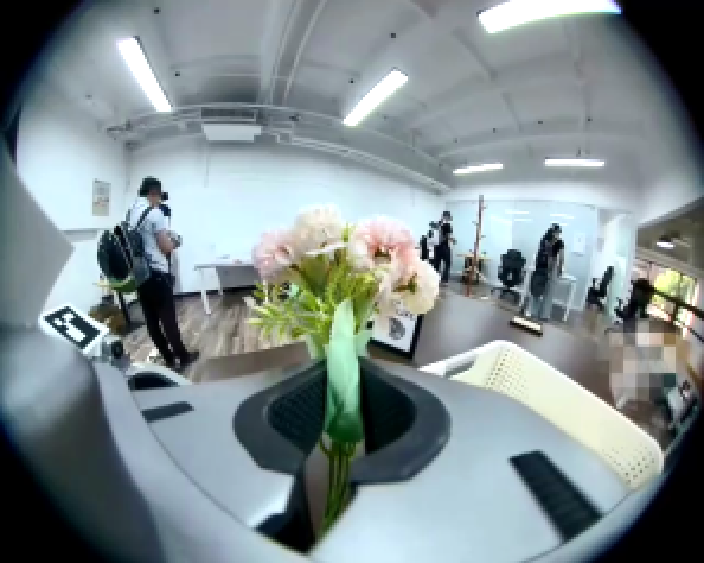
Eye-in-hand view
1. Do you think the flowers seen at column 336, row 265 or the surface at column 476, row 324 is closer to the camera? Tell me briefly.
The flowers seen at column 336, row 265.
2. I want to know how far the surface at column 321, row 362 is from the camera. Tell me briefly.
Around 9.4 centimeters.
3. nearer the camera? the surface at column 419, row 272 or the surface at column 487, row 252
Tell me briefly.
The surface at column 419, row 272.
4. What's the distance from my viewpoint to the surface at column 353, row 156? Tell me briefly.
Approximately 310.0 centimeters.
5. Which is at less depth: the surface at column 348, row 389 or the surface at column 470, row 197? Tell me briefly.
That's the surface at column 348, row 389.
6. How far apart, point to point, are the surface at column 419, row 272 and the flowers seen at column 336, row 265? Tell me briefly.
Roughly 6.4 centimeters in a straight line.
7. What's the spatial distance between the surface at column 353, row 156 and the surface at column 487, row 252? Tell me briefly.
Roughly 408.2 centimeters in a straight line.
